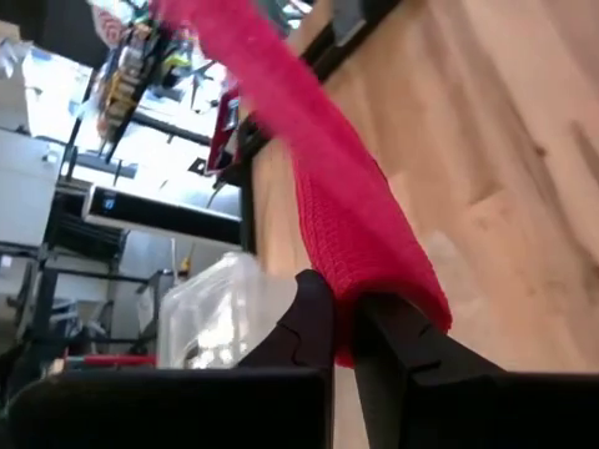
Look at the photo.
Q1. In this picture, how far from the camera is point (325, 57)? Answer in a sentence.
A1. Point (325, 57) sits about 2.0 feet away.

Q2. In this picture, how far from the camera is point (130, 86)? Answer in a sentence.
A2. Point (130, 86) sits about 7.0 feet away.

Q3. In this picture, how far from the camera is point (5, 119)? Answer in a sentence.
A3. Point (5, 119) sits about 12.9 feet away.

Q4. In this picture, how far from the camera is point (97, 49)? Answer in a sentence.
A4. Point (97, 49) sits about 10.9 feet away.

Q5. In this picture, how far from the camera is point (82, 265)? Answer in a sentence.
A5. Point (82, 265) sits about 15.4 feet away.

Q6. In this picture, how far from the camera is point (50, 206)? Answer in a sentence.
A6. Point (50, 206) sits about 13.8 feet away.

